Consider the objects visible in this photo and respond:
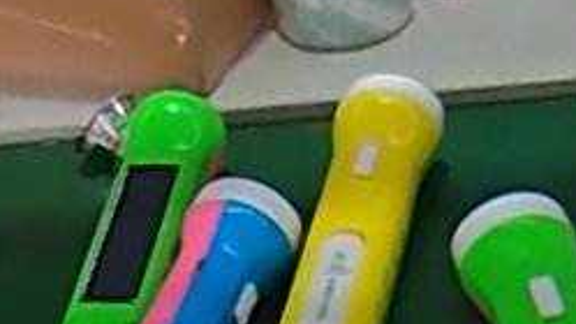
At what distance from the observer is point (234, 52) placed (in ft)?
2.607

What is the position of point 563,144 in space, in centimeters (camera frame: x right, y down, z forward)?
(14.1, -0.9, 69.5)

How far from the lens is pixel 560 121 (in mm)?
710

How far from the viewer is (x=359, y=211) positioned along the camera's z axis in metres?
0.623

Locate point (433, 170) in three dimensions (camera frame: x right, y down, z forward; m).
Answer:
(0.074, 0.004, 0.686)

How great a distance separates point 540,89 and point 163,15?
0.697 ft

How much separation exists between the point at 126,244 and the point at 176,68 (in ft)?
0.583

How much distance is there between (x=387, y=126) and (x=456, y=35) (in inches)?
6.02

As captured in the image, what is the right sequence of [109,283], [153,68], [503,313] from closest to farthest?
[503,313] → [109,283] → [153,68]

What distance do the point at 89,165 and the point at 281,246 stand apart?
0.540ft

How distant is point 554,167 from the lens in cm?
68.2

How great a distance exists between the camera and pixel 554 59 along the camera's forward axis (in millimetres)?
757

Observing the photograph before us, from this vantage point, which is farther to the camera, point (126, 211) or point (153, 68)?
point (153, 68)

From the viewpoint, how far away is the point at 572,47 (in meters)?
0.762

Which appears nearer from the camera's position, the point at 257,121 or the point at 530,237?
the point at 530,237

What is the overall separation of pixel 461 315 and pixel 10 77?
1.160 ft

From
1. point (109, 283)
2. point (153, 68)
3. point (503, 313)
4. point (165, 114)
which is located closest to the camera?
point (503, 313)

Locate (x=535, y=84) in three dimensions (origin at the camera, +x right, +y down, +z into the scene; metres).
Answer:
(0.135, -0.042, 0.739)

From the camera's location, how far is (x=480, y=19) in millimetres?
805

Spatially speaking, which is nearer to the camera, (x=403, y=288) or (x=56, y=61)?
(x=403, y=288)

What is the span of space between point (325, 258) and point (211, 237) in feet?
0.170

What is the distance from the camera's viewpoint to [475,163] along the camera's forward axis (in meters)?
0.692

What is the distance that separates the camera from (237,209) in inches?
24.26
